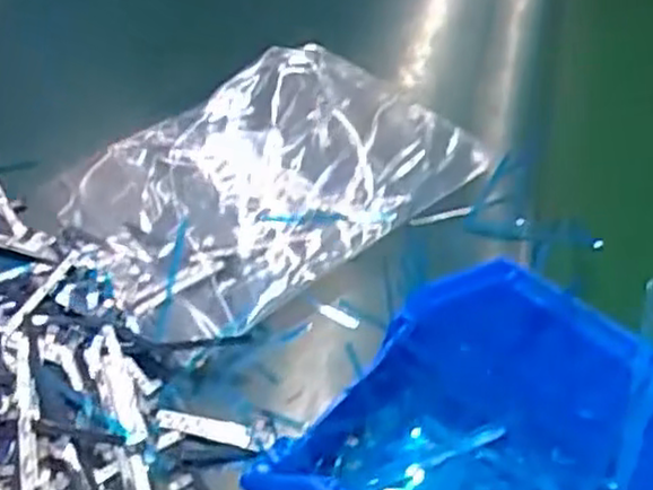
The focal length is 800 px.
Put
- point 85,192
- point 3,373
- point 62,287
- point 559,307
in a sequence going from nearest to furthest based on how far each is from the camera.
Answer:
point 559,307
point 3,373
point 62,287
point 85,192

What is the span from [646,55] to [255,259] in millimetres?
947

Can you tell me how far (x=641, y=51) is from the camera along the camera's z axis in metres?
1.129

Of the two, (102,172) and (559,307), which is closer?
(559,307)

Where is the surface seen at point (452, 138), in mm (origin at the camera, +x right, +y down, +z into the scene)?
(63, -54, 409)

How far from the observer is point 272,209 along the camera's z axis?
0.371 metres

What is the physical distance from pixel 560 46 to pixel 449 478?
39.64 inches

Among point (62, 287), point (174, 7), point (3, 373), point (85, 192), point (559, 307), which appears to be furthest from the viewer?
point (174, 7)

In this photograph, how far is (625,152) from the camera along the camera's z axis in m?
1.174

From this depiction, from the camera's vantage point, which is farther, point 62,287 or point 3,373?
point 62,287

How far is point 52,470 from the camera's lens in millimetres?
274

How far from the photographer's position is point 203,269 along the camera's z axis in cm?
34.5

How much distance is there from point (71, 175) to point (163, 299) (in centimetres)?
8.9

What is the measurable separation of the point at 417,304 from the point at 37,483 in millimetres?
147

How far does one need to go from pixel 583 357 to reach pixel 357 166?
5.72 inches

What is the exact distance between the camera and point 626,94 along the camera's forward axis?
115.5cm

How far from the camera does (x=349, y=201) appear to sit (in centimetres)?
37.2

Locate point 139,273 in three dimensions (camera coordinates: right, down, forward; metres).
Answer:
(-0.080, 0.012, 0.339)

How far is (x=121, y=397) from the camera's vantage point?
0.299 metres

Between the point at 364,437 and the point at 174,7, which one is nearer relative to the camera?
the point at 364,437

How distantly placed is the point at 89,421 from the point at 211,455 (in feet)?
0.150

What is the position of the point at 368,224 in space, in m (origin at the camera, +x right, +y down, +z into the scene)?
(0.019, -0.010, 0.364)

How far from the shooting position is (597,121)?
1.207m
